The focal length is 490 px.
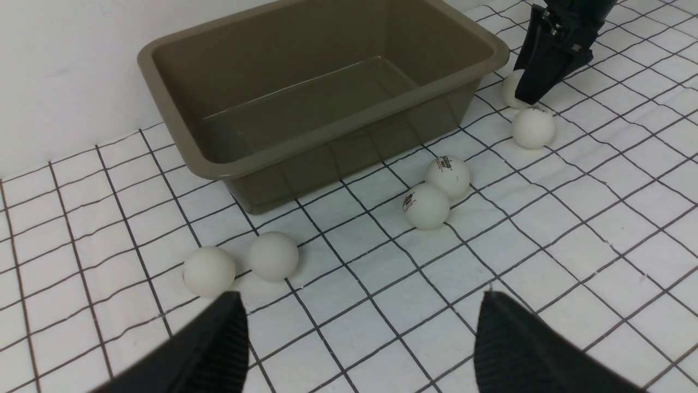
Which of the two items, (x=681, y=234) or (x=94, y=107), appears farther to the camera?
(x=94, y=107)

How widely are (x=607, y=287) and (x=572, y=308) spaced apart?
0.117 feet

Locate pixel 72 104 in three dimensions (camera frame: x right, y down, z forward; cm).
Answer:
(-27.5, -9.7, 48.8)

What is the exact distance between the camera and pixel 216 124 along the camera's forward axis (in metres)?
0.526

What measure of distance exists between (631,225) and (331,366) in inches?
10.93

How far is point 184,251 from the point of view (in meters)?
0.427

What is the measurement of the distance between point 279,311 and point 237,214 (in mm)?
114

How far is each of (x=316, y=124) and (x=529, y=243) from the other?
242 millimetres

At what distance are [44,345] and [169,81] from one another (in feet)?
0.832

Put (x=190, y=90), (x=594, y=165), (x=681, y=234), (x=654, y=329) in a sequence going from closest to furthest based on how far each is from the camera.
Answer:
(x=654, y=329), (x=681, y=234), (x=594, y=165), (x=190, y=90)

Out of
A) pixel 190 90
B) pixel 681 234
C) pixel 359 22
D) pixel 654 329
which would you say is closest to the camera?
pixel 654 329

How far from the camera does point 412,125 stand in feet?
1.470

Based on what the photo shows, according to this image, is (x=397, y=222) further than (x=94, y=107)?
No

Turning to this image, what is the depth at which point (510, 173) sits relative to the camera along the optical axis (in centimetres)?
46.5

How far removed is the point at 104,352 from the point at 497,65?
389 mm

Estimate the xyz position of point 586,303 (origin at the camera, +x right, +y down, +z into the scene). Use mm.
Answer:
(177, 76, 372)

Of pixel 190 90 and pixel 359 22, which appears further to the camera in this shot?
pixel 359 22

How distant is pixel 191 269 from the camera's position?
1.235 ft

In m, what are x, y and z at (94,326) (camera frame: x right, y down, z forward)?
(-0.199, 0.096, 0.383)

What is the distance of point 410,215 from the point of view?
0.412 m

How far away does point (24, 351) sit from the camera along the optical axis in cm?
37.1

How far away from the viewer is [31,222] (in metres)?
0.458

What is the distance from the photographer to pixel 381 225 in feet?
1.416
